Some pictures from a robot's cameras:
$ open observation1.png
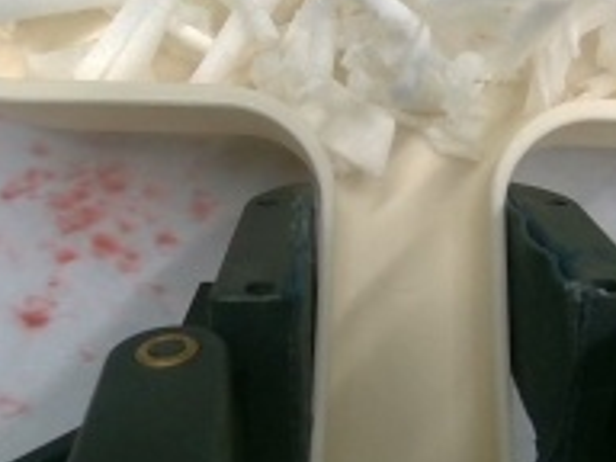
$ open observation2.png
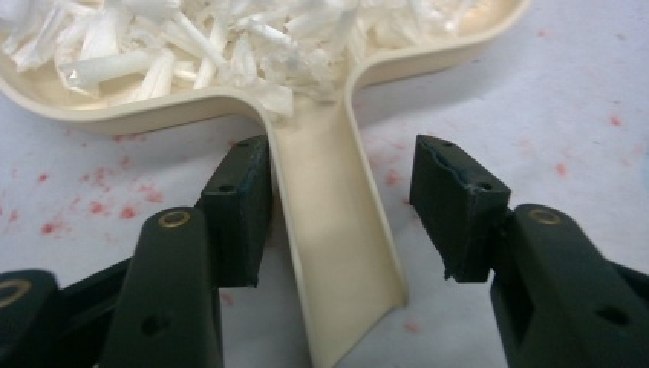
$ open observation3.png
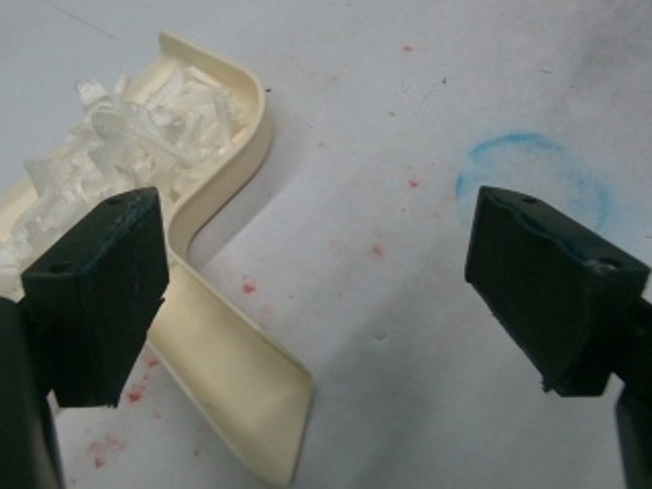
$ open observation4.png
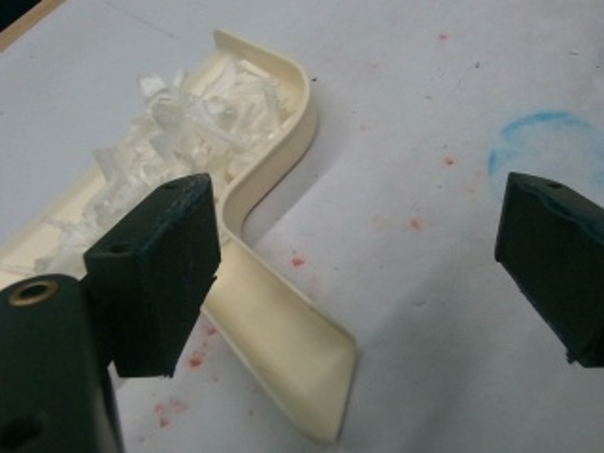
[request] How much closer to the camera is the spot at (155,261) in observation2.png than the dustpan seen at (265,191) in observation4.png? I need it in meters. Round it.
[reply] 0.11
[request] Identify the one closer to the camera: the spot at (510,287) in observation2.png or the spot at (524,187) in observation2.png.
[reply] spot at (510,287) in observation2.png
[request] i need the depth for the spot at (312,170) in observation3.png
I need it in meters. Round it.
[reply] 0.17
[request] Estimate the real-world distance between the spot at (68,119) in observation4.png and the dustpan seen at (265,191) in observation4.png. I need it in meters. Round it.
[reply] 0.16
